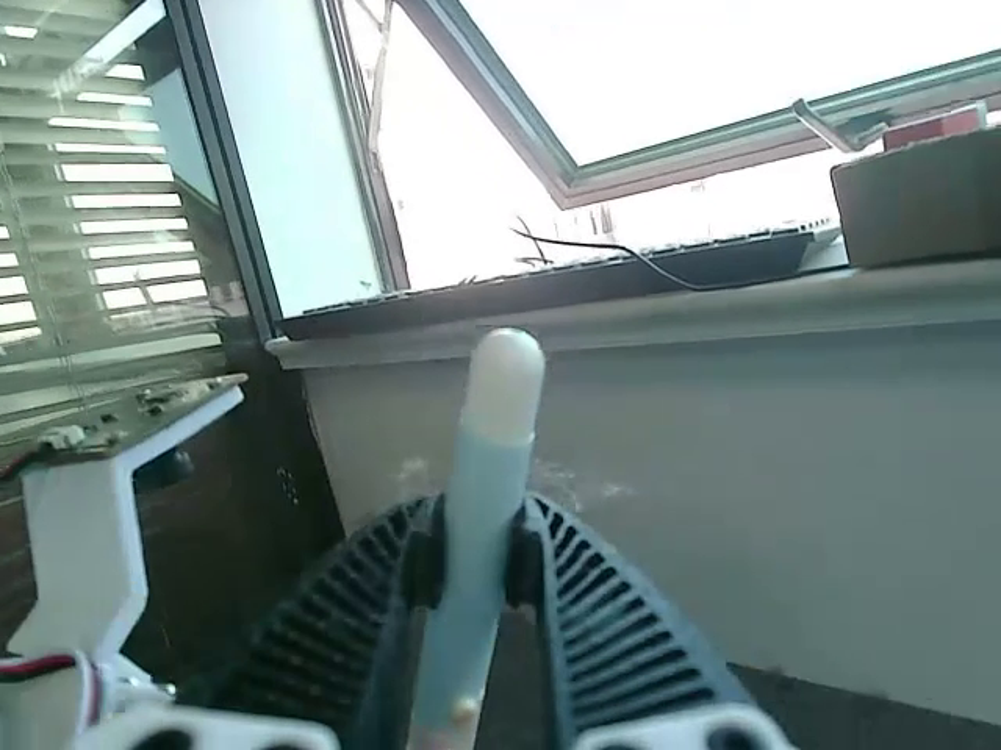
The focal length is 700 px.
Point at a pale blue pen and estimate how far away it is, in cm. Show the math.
Location: (482, 453)
Opposite edges: (444, 535), (507, 547)
Size in the image = √((507 − 444)² + (547 − 535)²) = 64 px
Actual size ≈ 1.1 cm
Depth = focal length × actual size / size in the image = 700 × 1.1 / 64 = 12.0 cm
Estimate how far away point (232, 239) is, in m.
0.77
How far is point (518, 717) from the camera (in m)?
0.49
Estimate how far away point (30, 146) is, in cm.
68.2
